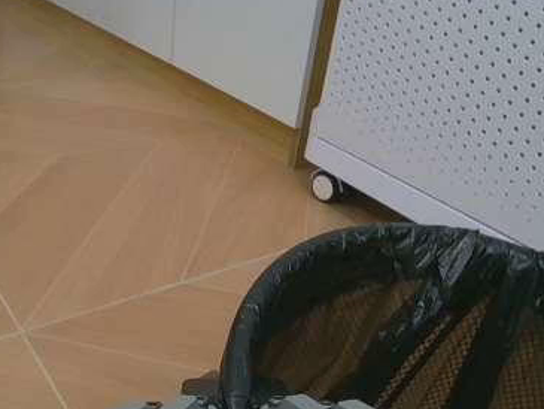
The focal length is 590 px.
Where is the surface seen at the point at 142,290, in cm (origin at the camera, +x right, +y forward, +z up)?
(-14.9, 65.9, -9.9)

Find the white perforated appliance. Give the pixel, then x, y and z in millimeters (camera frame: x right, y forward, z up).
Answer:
[513,54], at (255, 673, 158)

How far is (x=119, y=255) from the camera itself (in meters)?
0.713

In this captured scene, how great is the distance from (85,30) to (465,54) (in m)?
1.204

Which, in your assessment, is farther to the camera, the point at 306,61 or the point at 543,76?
the point at 306,61

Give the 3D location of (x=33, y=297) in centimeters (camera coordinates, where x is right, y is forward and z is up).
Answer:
(-26.5, 62.0, -10.3)

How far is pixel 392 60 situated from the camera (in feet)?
2.607

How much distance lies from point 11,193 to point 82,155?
16.5cm

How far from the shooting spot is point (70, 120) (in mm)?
1084

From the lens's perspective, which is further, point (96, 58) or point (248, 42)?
point (96, 58)

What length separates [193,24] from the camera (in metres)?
1.155

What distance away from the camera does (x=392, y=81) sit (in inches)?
31.49

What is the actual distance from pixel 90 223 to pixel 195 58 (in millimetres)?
514

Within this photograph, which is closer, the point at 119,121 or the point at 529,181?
the point at 529,181

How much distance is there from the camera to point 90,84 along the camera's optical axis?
1.272 meters

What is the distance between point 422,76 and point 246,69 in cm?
38.3

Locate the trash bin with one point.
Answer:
(468, 338)

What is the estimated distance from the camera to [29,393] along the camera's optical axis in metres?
0.502

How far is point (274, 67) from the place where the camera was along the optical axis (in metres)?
1.000
